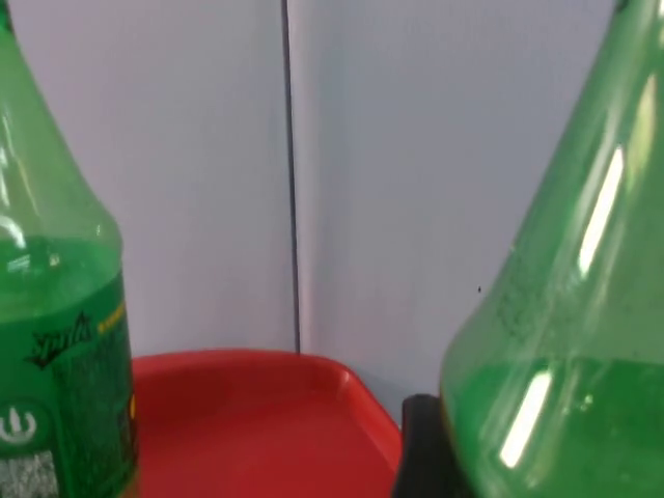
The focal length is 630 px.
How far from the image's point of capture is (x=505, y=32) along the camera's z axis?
0.298 metres

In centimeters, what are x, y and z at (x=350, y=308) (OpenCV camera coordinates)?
(1.2, 2.5, 37.6)

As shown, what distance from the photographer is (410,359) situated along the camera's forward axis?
1.236 ft

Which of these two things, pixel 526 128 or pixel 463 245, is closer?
pixel 526 128

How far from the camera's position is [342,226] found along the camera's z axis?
1.173 ft

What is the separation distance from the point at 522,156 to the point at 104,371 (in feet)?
0.772

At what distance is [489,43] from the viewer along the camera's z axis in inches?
11.87

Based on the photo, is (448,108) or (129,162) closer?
(448,108)

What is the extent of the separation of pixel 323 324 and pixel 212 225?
0.089 meters

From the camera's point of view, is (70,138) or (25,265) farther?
(70,138)

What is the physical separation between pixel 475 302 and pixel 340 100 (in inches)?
5.22

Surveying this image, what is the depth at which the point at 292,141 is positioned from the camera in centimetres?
34.8

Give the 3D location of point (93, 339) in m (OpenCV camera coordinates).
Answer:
(-0.056, 0.017, 0.149)

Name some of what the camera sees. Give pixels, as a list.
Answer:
- held bottle (559,342)

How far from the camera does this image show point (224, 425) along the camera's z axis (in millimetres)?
356

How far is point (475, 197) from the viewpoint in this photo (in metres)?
0.331

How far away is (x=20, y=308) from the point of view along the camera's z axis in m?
0.137

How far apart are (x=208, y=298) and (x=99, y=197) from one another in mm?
91
